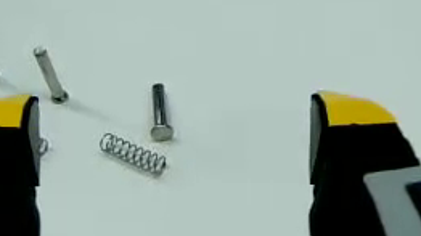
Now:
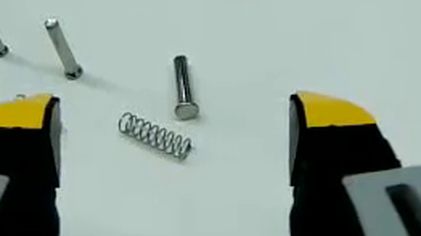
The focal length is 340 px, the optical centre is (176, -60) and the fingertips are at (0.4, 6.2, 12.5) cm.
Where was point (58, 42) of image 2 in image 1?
[46, 69]
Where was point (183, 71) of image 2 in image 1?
[160, 97]
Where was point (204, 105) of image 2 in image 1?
[179, 128]
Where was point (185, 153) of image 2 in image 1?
[160, 170]
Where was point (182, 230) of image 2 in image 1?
out of view
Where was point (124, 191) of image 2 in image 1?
[104, 204]
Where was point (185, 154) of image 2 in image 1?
[161, 171]
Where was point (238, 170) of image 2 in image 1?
[211, 187]
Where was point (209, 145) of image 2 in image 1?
[185, 165]
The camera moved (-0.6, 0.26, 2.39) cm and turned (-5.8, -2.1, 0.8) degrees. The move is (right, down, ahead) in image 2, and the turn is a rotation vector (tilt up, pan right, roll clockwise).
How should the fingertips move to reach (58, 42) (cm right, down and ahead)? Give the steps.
Match in image 1: (46, 69)
Lens distortion: too large to triangulate
Depth by eye: about 25.3 cm
Right of the camera: about -9.4 cm
Down from the camera: about 8.2 cm
From the fingertips = (right, down, depth) - fingertips = (-9.4, 8.2, 25.3) - (0.4, 6.2, 12.5) = (-9.8, 2.0, 12.8) cm
Would closing now pinch that exact spot? no
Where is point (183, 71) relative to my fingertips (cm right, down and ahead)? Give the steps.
Match in image 1: (160, 97)
Lens distortion: too large to triangulate
Depth by eye: about 24.0 cm
Right of the camera: about 0.6 cm
Down from the camera: about 9.7 cm
From the fingertips = (right, down, depth) - fingertips = (0.6, 9.7, 24.0) - (0.4, 6.2, 12.5) = (0.2, 3.5, 11.5) cm
Would closing now pinch that exact spot? no
